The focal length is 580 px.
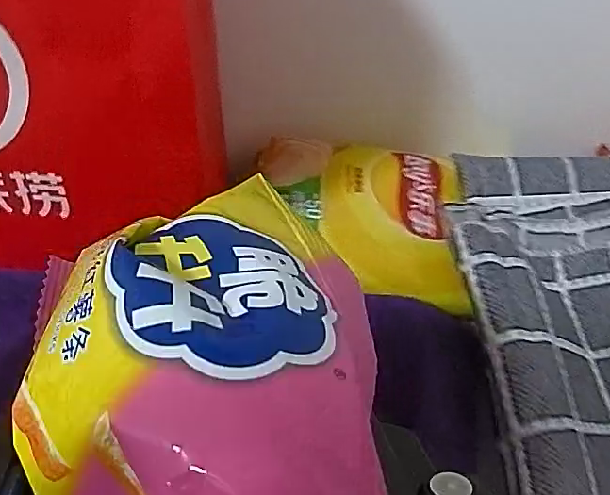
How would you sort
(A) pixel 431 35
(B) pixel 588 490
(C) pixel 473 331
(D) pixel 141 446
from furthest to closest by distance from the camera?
1. (A) pixel 431 35
2. (C) pixel 473 331
3. (B) pixel 588 490
4. (D) pixel 141 446

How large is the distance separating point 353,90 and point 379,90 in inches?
0.65

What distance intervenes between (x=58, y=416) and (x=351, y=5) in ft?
0.97

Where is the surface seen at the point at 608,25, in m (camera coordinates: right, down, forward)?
(0.203, -0.137, 0.320)

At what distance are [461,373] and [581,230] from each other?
113mm

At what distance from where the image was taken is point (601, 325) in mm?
285

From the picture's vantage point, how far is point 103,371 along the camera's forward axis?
0.07m

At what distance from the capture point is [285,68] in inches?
13.18

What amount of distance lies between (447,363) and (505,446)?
56 millimetres

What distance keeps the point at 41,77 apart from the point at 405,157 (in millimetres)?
219

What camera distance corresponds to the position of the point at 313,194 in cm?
31.9

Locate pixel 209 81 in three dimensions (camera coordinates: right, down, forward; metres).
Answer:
(-0.042, -0.075, 0.254)

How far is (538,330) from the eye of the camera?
0.816 ft

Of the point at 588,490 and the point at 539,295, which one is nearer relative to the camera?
the point at 588,490

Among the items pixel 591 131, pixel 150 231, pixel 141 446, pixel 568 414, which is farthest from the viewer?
pixel 591 131

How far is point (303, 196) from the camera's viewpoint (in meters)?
0.32

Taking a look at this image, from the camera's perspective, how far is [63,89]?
21.1cm

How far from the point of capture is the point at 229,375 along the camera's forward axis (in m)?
0.07

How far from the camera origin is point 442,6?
12.26 inches

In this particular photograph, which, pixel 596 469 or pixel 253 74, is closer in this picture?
pixel 596 469

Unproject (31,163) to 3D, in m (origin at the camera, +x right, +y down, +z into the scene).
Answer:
(-0.122, -0.038, 0.239)

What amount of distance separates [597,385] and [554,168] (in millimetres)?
132
